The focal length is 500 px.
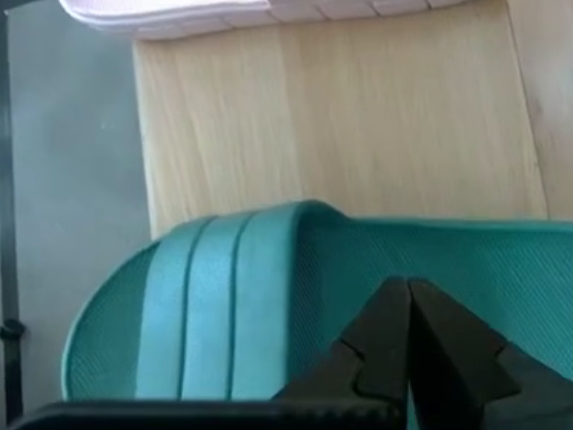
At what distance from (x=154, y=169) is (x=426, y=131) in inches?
5.50

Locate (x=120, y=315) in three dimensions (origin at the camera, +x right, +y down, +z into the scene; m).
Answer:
(-0.072, 0.045, 0.235)

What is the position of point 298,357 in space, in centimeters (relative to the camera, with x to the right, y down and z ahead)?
(0.5, 4.8, 17.0)

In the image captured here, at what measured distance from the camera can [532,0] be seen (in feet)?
1.074

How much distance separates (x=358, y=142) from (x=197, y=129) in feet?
0.280

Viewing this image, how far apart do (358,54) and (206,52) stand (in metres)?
0.081

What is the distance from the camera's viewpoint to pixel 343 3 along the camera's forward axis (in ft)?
0.710

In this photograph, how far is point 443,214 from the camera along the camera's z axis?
198 mm

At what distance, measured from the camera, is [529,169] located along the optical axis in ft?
0.609

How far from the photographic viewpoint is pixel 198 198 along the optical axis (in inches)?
9.98

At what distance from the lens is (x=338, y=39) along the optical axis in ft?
0.746

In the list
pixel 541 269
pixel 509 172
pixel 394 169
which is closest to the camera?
pixel 541 269

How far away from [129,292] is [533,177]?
18.0 cm

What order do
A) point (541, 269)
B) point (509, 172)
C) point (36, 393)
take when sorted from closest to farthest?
point (541, 269) < point (509, 172) < point (36, 393)

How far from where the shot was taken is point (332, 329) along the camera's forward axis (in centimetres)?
18.8

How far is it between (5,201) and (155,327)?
1843 millimetres

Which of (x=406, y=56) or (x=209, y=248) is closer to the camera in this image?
(x=209, y=248)

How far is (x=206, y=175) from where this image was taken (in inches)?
9.95

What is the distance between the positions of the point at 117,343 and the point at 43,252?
5.384ft

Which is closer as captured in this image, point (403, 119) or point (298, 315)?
point (298, 315)

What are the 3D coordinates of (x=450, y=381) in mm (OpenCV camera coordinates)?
(23, 24, 67)

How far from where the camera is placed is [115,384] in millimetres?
232
